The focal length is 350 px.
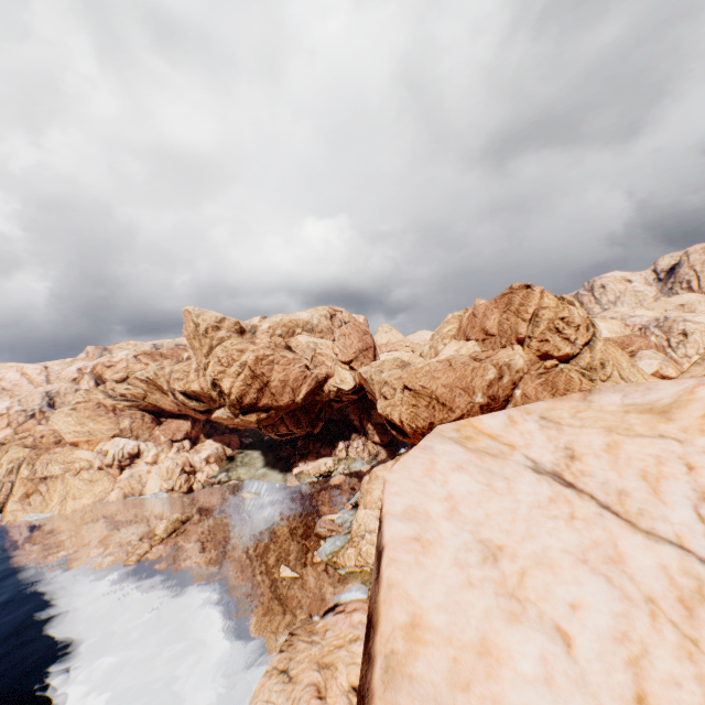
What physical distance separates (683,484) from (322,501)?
74188mm

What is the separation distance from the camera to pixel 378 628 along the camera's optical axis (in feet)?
13.4

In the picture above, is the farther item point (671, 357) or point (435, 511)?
point (671, 357)

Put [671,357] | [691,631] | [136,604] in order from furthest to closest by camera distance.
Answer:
[671,357], [136,604], [691,631]

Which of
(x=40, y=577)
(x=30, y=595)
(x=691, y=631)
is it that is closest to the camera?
(x=691, y=631)

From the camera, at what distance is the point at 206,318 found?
78625 millimetres

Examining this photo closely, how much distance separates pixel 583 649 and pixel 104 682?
2019 inches

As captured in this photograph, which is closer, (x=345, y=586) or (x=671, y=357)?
(x=345, y=586)

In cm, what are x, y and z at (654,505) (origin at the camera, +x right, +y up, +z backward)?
(474, -239, -553)

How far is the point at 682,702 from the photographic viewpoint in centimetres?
365

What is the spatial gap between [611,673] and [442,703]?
6.32ft

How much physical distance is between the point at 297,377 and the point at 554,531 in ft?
235

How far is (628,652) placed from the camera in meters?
3.91

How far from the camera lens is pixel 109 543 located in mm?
65125

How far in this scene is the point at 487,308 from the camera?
6756 cm

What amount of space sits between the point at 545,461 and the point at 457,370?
5440 centimetres

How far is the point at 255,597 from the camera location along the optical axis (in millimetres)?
45562

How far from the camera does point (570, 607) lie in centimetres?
418

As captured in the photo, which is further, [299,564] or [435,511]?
[299,564]

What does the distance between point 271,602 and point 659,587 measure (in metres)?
51.0

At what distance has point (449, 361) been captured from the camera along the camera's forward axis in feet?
200

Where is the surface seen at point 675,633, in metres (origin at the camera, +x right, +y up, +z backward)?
(3.75, -3.27, -4.09)

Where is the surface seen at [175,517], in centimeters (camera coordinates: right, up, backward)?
(-3451, -3215, -6881)
